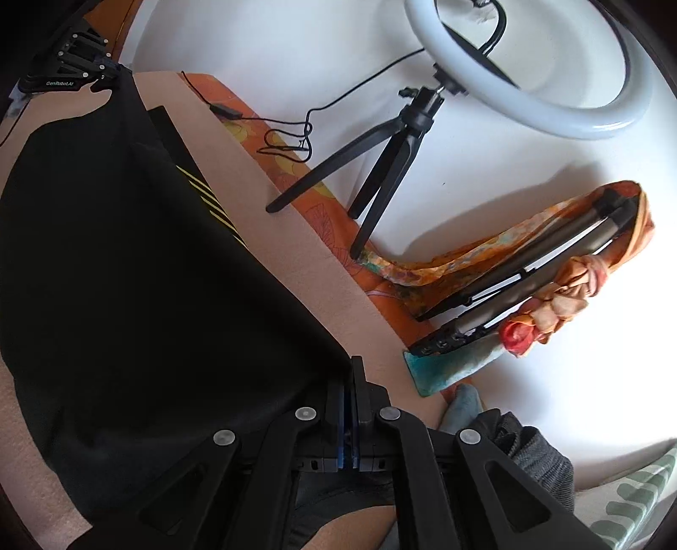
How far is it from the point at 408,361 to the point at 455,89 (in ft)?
0.909

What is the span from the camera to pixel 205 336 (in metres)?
0.139

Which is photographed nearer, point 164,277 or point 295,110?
point 164,277

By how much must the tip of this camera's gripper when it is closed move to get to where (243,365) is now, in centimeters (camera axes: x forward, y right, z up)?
(0.9, -5.6, -0.5)

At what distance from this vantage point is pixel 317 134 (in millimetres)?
330

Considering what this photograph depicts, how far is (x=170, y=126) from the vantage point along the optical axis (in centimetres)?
22.6

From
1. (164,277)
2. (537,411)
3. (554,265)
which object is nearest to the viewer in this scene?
(164,277)

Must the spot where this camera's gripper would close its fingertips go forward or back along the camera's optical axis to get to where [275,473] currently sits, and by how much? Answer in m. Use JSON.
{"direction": "back", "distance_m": 0.079}

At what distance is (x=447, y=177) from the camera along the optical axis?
10.37 inches

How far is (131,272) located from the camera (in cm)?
13.3

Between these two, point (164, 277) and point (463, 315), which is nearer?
point (164, 277)

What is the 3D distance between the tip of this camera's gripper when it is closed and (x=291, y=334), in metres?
0.033

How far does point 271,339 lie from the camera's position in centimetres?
14.1

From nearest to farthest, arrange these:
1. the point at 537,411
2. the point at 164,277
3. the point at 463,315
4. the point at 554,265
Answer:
the point at 164,277
the point at 554,265
the point at 463,315
the point at 537,411

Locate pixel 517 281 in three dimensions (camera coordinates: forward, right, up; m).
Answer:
(0.207, 0.168, 0.011)

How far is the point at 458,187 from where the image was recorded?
0.261 meters

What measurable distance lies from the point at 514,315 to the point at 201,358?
0.798ft

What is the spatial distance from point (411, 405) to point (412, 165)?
273mm

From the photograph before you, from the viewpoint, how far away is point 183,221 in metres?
0.140

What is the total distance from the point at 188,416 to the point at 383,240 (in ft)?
1.001

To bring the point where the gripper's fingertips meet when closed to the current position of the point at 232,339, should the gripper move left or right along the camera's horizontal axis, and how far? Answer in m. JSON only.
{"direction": "left", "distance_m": 0.064}

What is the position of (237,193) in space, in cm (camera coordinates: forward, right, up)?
(24.6, -10.8, 10.5)

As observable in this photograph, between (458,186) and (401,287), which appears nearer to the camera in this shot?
(458,186)

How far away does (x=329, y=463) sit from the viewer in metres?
0.063

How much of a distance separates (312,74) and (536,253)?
0.380 m

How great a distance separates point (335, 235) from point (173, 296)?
0.210 m

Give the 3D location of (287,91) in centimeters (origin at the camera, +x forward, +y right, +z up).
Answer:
(31.9, -8.3, 32.2)
